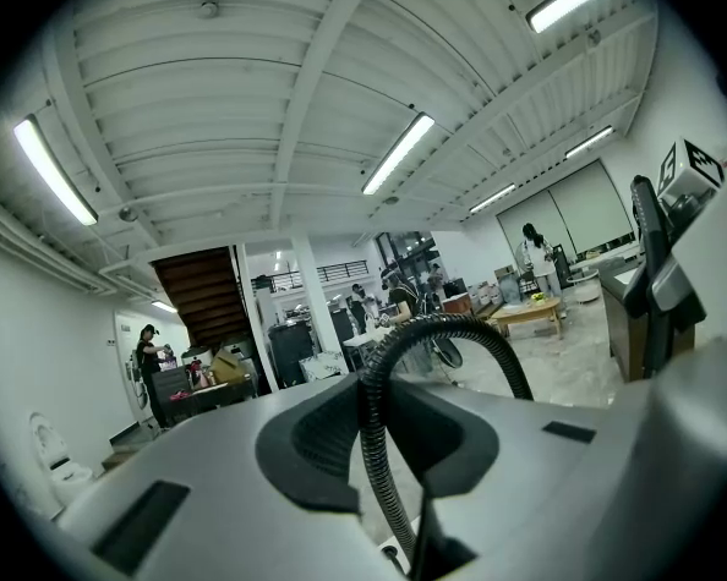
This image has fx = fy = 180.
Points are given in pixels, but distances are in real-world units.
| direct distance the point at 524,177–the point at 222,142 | 19.1 ft |
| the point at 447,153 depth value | 6.3 ft |
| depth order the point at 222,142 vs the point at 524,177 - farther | the point at 524,177 |
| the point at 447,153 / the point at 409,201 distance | 4.4 ft |
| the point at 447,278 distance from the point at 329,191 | 17.0 ft |
